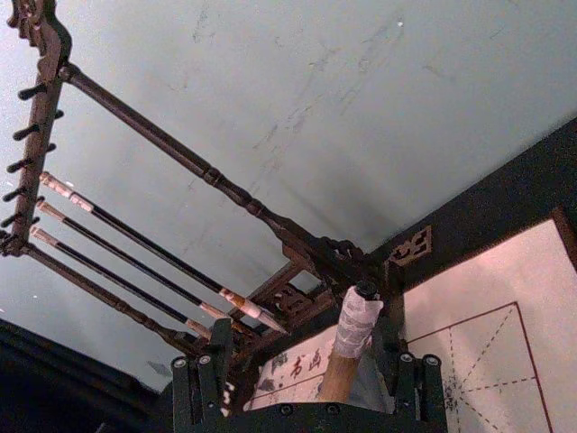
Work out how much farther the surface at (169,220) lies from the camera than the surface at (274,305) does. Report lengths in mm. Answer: About 137 millimetres
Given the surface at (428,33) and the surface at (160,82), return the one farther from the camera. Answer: The surface at (160,82)
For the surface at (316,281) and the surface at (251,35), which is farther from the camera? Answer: The surface at (316,281)
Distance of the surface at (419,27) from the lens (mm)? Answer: About 269 millimetres
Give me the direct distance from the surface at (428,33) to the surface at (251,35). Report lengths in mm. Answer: About 144 millimetres
